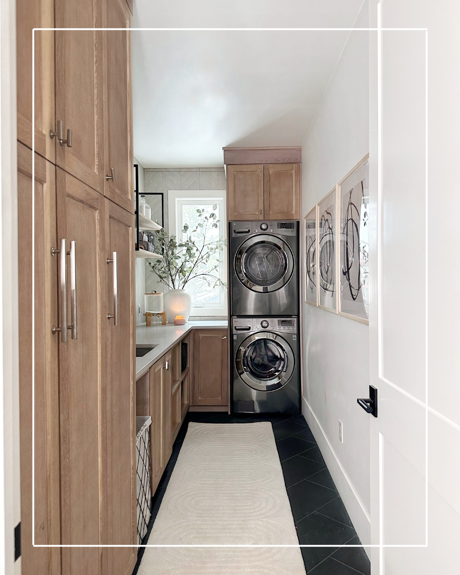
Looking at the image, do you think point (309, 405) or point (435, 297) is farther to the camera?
point (309, 405)

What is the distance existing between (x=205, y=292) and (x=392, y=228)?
3672 mm

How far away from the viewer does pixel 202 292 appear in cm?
463

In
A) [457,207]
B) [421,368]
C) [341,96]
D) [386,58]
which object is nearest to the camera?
[457,207]

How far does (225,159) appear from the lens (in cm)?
385

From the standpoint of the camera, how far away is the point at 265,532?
1979 millimetres

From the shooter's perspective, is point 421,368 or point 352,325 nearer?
point 421,368

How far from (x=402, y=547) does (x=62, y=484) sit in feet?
2.95

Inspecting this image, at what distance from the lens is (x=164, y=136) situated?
11.6 ft

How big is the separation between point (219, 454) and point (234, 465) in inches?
8.6

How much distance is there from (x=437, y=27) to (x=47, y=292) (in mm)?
1034

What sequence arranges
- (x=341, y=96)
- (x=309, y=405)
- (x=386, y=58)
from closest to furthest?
1. (x=386, y=58)
2. (x=341, y=96)
3. (x=309, y=405)

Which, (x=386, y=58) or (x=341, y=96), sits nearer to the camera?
(x=386, y=58)

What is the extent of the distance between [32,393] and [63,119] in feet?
2.26

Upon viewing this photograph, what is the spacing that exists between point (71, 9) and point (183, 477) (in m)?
2.54

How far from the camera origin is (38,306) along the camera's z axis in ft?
2.87

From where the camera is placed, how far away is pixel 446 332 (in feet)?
2.58

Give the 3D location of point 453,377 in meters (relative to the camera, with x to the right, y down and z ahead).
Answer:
(0.44, 0.18, 0.76)

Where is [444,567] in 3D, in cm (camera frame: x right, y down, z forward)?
(44, 58, 80)

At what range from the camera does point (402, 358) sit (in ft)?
3.29

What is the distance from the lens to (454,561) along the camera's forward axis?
76cm

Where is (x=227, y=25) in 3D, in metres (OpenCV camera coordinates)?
(-0.01, -1.35, 1.99)

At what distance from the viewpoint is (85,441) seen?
45.6 inches
